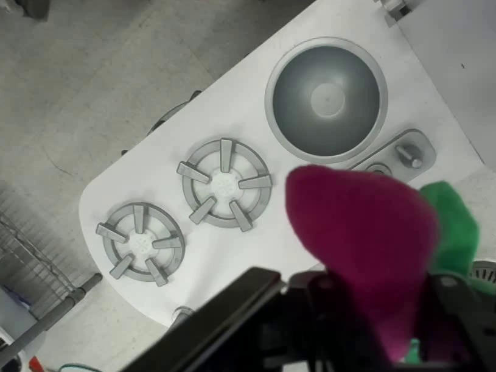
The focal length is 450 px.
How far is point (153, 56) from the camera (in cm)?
105.0
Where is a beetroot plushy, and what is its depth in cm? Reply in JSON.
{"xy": [363, 225], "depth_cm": 14.8}
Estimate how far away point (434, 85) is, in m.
0.57
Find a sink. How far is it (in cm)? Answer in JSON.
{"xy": [327, 100], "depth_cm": 63.0}
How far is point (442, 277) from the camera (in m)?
0.13
